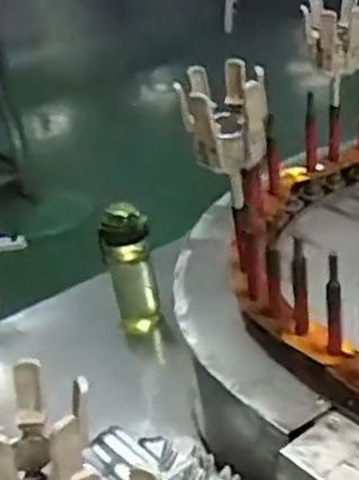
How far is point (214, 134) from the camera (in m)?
0.782
